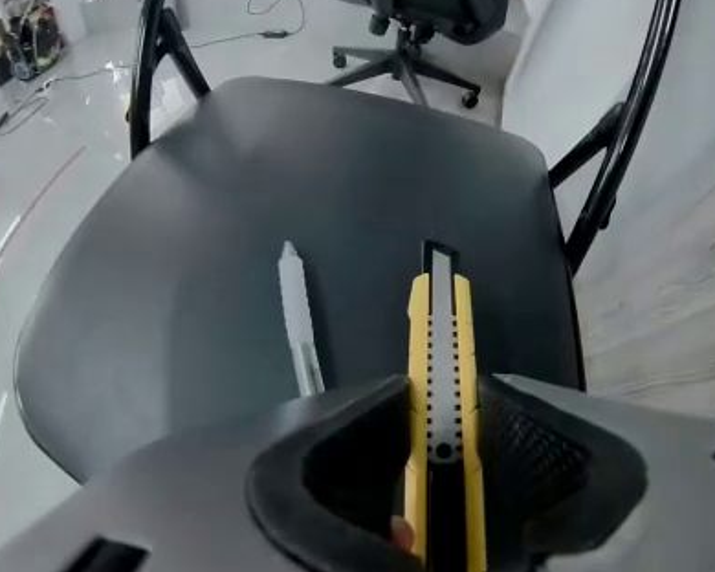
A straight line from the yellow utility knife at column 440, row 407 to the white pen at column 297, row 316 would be 9.1 centimetres long.
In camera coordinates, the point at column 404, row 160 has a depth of 21.8 centimetres.
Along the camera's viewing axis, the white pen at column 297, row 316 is 15.9 centimetres out.
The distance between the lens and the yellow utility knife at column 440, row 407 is 10.0 centimetres.
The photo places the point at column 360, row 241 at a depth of 18.4 centimetres.
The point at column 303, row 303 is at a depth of 16.3 centimetres.
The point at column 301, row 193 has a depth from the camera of 19.9 centimetres.
